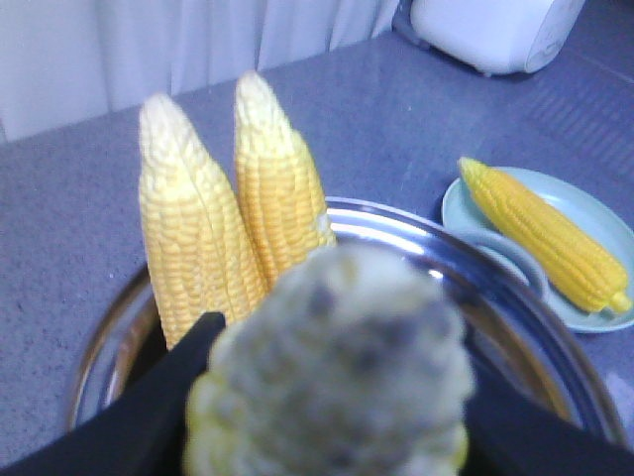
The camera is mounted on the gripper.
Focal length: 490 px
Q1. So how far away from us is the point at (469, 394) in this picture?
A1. About 76 mm

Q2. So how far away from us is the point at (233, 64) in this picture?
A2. About 627 mm

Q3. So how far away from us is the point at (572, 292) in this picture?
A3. About 423 mm

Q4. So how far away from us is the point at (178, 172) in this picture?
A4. About 190 mm

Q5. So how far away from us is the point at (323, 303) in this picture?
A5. About 66 mm

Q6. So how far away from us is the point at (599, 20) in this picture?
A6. About 989 mm

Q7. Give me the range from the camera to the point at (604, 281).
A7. About 407 mm

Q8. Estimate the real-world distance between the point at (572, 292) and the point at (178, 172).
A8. About 370 mm

